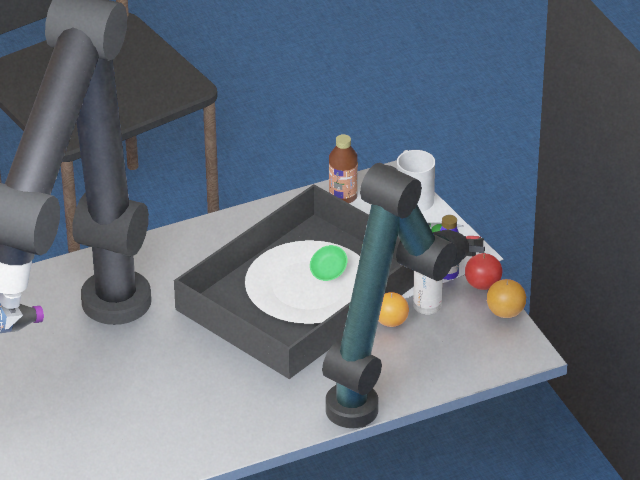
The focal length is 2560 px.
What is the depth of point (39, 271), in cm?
505.6
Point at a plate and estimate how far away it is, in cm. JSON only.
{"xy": [295, 284], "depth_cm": 500.8}
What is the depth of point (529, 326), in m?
4.919
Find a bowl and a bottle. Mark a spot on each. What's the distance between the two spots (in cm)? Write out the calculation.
Bowl: pixel (328, 263), depth: about 503.5 cm
Bottle: pixel (343, 170), depth: about 515.7 cm
Gap across the image: about 18.9 cm
Depth gap = 515.7 - 503.5 = 12.2 cm
Straight-line distance = sqrt(gap across the image^2 + depth gap^2) = sqrt(18.9^2 + 12.2^2) = 22.5 cm
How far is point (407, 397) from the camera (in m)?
4.767
